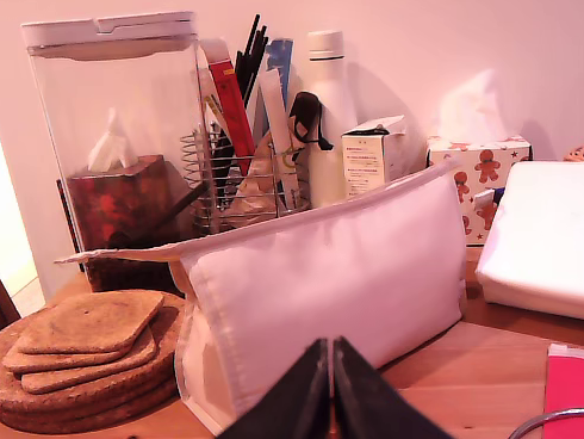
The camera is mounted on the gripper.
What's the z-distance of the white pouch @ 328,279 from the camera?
About 38 centimeters.
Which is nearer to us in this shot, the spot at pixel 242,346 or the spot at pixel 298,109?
The spot at pixel 242,346.
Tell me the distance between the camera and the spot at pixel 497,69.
About 67 centimeters.
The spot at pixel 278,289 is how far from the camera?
About 36 centimeters.
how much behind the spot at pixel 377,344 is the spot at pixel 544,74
About 26 centimeters.
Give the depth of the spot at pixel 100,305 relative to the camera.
About 47 centimeters.
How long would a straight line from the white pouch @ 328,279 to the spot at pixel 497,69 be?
About 44 centimeters.
